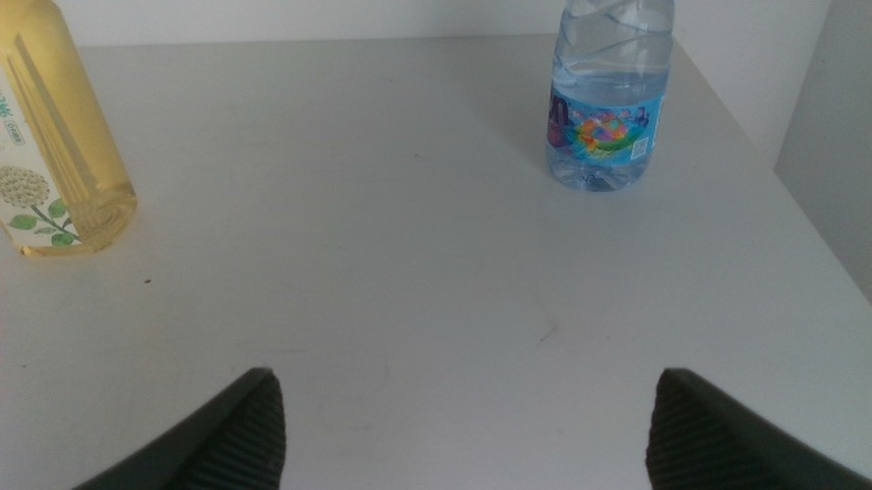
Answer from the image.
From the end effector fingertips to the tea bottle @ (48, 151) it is 295 millimetres.
